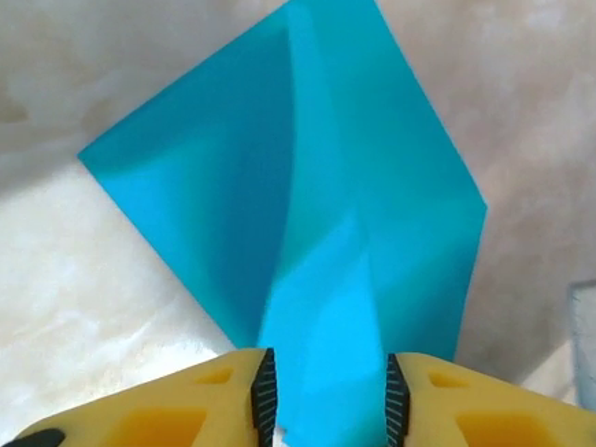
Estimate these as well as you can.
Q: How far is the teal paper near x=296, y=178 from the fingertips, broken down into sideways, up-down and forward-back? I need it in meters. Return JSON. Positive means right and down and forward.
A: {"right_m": -0.010, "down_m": -0.004, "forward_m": 0.071}
